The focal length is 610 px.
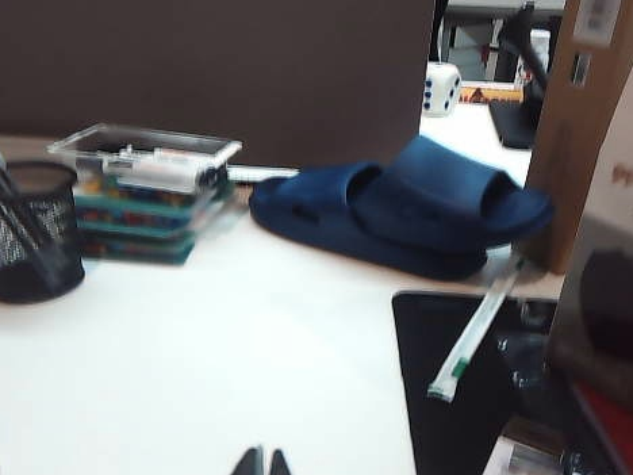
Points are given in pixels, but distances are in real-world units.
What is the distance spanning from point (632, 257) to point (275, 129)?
1.548 feet

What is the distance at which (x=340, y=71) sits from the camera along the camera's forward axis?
2.389 feet

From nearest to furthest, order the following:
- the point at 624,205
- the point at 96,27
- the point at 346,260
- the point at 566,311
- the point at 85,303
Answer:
the point at 624,205
the point at 566,311
the point at 85,303
the point at 346,260
the point at 96,27

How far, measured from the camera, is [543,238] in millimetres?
624

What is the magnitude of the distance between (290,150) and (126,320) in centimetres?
34.3

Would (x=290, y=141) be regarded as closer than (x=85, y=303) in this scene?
No

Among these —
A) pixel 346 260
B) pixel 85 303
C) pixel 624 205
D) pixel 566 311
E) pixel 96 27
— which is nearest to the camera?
pixel 624 205

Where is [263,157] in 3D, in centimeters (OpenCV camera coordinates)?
(-6.8, -10.2, 78.3)

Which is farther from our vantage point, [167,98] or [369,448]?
[167,98]

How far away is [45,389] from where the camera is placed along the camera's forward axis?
433mm

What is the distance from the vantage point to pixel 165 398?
42.9 centimetres

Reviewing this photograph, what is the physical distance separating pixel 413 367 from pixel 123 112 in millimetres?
499

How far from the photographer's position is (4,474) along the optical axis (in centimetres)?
36.6

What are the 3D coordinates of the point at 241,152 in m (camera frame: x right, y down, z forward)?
(-0.096, -0.109, 0.781)

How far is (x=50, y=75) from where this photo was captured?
74.5 centimetres

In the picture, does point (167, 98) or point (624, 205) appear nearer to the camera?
point (624, 205)

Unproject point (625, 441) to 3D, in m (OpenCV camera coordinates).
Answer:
(0.201, 0.133, 0.403)

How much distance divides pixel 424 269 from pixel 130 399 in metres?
0.296

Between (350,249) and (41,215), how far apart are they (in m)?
0.285

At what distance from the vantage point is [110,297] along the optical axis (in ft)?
1.778

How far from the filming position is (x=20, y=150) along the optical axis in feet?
2.480

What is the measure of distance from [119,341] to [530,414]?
1.012 ft

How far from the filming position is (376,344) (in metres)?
0.495
